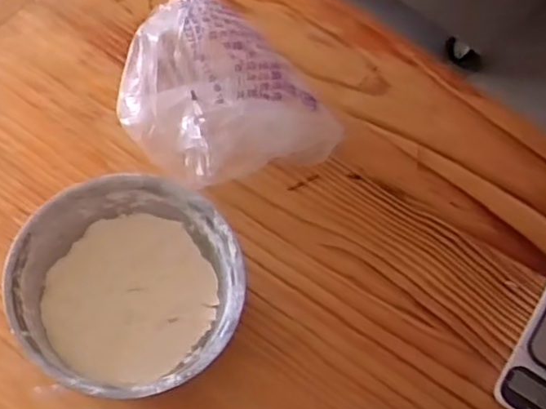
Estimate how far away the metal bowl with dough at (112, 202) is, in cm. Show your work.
Edges: (2, 285), (246, 285)
Physical size ≈ 27.1 cm
Apparent size = 246 − 2 = 244 px
Focal length ≈ 630 px
Distance from the camera = focal length × physical size / apparent size = 630 × 27.1 / 244 = 70.0 cm
